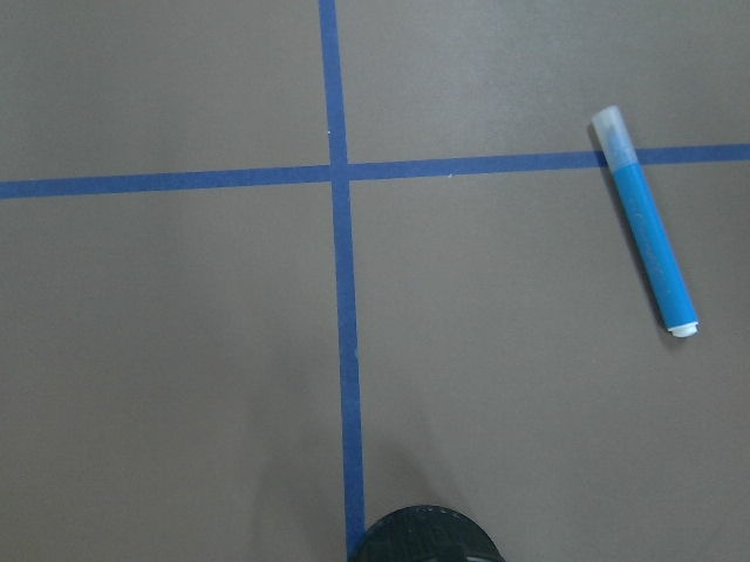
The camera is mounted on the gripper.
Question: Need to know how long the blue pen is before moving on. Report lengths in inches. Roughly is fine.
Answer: 5 inches

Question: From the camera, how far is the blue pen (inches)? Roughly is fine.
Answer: 11 inches

